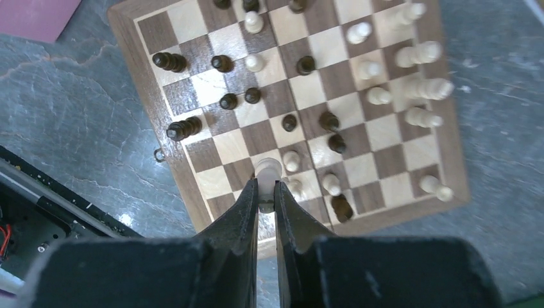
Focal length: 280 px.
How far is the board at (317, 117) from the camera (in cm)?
27.3
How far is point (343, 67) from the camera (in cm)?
25.5
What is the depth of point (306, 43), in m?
0.25
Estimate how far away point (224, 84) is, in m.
0.26
